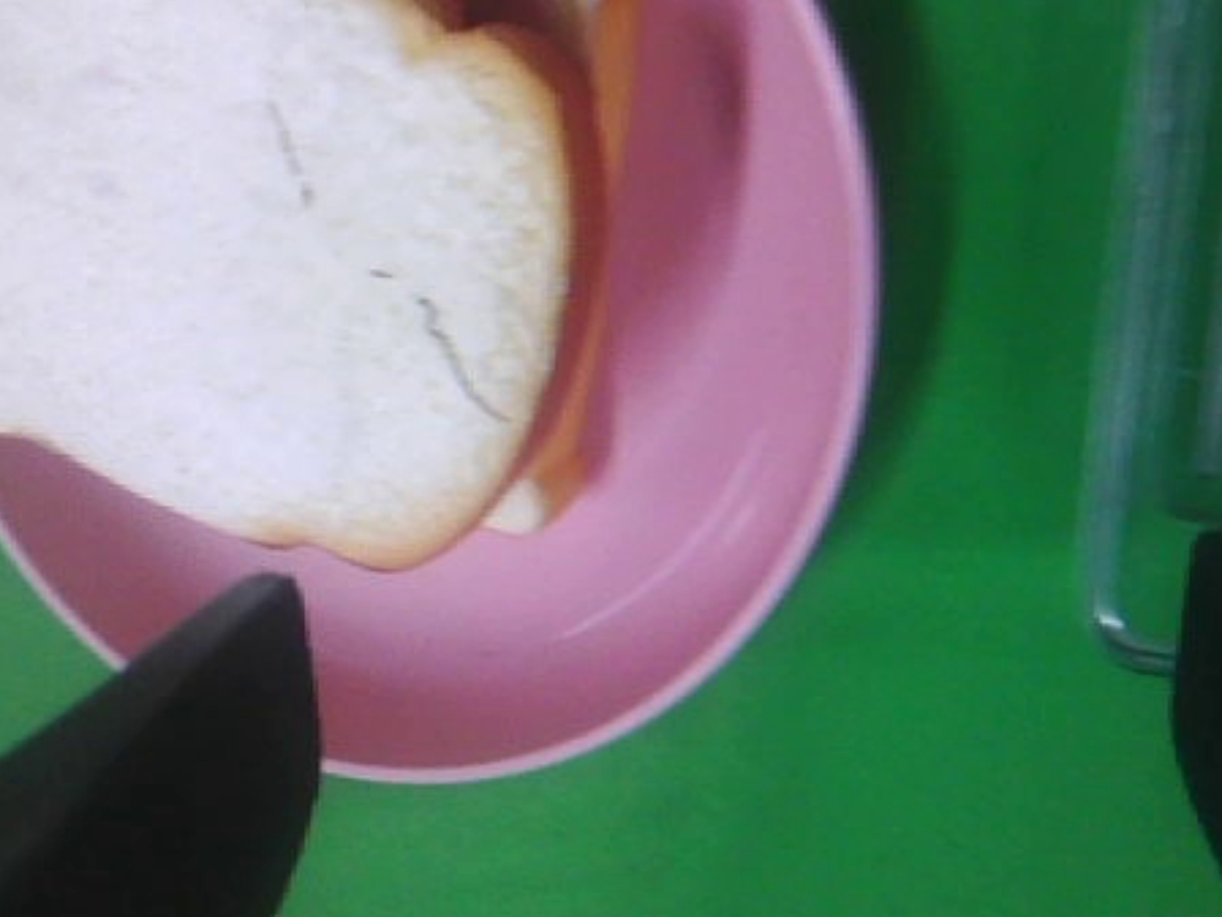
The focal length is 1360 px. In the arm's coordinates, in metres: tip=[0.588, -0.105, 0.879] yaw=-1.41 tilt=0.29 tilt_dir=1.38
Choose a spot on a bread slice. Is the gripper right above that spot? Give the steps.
Bread slice: pixel (232, 213)
Spot straight below the gripper: (880, 324)
Offset right in the image ≈ -0.104 m
Offset up in the image ≈ 0.016 m
Image right, in the arm's axes = (cos(yaw), sin(yaw)) = (cos(-1.41), sin(-1.41)) = (0.160, -0.987)
Image up, in the arm's axes = (-sin(yaw), cos(yaw)) = (0.987, 0.160)
Move = offset right * image right + offset up * image up = -0.104 * (0.160, -0.987) + 0.016 * (0.987, 0.160) = (-0.001, 0.105) m
Goal = tip + move = (0.588, -0.105) + (-0.001, 0.105) = (0.587, 0.000) m
Length of the move = sqrt((-0.001)^2 + 0.105^2) = 0.105 m
Lined up (within 0.02 m)? 0.105 >= 0.02, so no
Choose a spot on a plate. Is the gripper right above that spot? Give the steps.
Plate: pixel (504, 659)
Spot straight below the gripper: (880, 324)
Offset right in the image ≈ -0.076 m
Offset up in the image ≈ -0.083 m
Image right, in the arm's axes = (cos(yaw), sin(yaw)) = (cos(-1.41), sin(-1.41)) = (0.160, -0.987)
Image up, in the arm's axes = (-sin(yaw), cos(yaw)) = (0.987, 0.160)
Move = offset right * image right + offset up * image up = -0.076 * (0.160, -0.987) + (-0.083) * (0.987, 0.160) = (-0.094, 0.062) m
Goal = tip + move = (0.588, -0.105) + (-0.094, 0.062) = (0.494, -0.043) m
Length of the move = sqrt((-0.094)^2 + 0.062^2) = 0.113 m
Lined up (within 0.02 m)? 0.113 >= 0.02, so no
